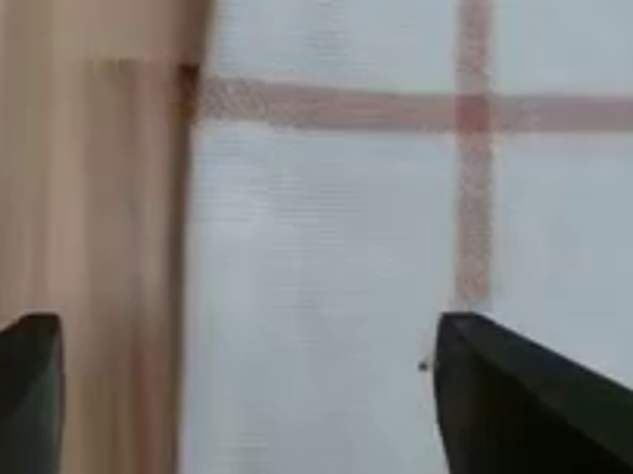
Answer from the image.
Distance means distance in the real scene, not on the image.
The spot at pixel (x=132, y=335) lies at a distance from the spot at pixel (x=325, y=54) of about 6 centimetres.
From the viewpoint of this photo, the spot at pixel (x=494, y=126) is 18 centimetres away.
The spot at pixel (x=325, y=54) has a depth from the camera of 17 centimetres.
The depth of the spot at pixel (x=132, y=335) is 16 centimetres.
